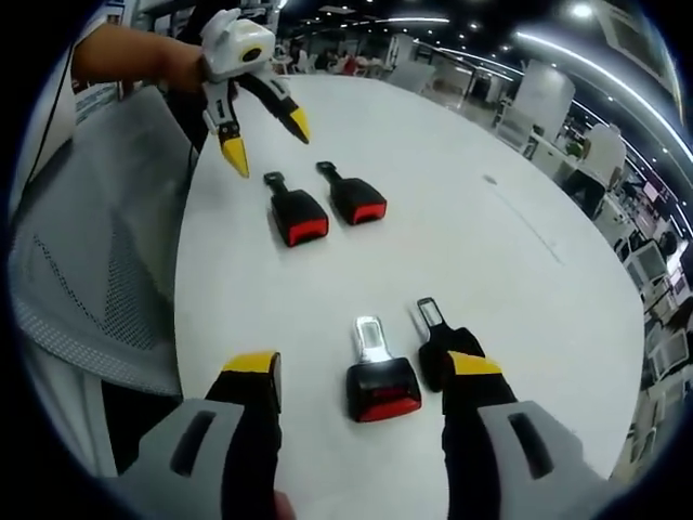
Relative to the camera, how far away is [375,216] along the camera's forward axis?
302 mm

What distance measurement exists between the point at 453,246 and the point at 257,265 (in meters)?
0.263

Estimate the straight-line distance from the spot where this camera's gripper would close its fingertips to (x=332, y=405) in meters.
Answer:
0.068

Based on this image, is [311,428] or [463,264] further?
[463,264]

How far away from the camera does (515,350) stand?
0.214 m

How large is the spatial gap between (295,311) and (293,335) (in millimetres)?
24

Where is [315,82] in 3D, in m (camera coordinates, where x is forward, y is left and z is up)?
(0.991, 0.206, 0.980)

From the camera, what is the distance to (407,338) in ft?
0.686

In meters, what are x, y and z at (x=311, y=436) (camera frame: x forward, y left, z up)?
(0.138, 0.032, -0.138)

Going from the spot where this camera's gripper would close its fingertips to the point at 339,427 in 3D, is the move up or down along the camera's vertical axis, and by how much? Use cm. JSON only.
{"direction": "down", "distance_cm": 7.2}

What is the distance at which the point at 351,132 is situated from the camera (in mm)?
509

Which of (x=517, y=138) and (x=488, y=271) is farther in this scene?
(x=517, y=138)

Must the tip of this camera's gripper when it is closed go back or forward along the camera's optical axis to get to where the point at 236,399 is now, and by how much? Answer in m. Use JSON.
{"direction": "back", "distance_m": 0.062}

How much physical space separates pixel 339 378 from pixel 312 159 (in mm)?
372

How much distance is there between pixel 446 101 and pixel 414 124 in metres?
3.735

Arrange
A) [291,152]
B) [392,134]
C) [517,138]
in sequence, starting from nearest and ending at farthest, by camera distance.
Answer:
1. [291,152]
2. [392,134]
3. [517,138]

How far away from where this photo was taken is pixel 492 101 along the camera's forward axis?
2575 millimetres

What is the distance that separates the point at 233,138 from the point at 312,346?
0.231m

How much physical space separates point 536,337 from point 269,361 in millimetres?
331

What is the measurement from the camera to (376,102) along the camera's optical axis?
2.567 ft

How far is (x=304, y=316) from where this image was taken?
206 mm

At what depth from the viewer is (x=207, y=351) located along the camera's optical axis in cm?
16.2

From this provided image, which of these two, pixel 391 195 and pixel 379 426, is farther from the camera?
pixel 391 195

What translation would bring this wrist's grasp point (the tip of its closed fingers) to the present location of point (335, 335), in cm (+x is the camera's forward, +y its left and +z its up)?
(7.5, 2.0, -0.7)

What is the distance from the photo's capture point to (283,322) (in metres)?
0.198

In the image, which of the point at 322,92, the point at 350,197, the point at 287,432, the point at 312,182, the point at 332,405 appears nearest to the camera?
the point at 287,432

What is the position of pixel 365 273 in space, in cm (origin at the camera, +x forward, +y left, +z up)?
(25.2, -1.4, -1.6)
